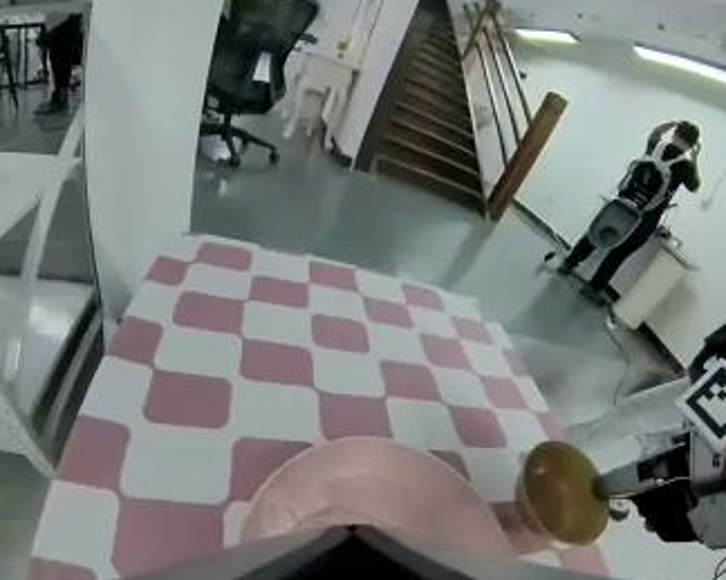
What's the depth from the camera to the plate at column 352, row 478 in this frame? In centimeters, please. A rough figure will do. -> 28
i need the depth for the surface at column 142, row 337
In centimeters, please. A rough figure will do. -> 33
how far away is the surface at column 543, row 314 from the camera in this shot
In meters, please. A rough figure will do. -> 2.03
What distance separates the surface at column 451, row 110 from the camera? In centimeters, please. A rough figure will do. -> 358
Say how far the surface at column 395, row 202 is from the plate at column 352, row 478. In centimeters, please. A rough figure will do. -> 236
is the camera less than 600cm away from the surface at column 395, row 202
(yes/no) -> Yes
